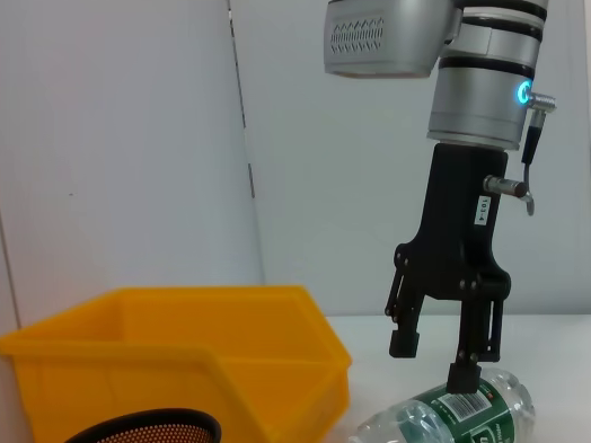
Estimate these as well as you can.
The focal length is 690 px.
z offset the spot at 115,144 from the spot at 485,67 (cm)	27.3
the spot at 543,277 z-depth (cm)	77.6
distance from camera to the spot at 229,187 (cm)	82.3
3D distance between the spot at 485,67 and the spot at 185,138 (cm)	43.7
the spot at 250,425 depth from viewpoint (cm)	42.2
sensor-to-spot at 185,138 distance (cm)	73.7
